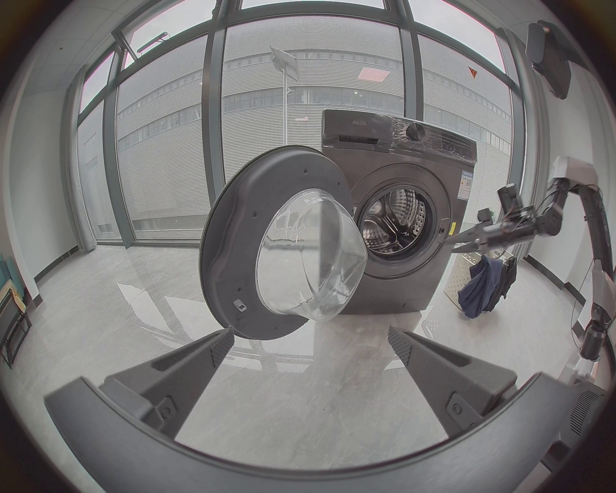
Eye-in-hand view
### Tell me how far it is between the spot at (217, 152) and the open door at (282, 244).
Approx. 123.0 centimetres

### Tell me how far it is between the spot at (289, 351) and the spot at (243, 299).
Approx. 47.6 centimetres

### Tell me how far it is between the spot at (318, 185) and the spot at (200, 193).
Approx. 134.0 centimetres

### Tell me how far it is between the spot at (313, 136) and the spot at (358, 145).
Approx. 78.0 centimetres

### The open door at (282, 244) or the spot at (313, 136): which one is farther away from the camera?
The spot at (313, 136)

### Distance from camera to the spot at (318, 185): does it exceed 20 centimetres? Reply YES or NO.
YES

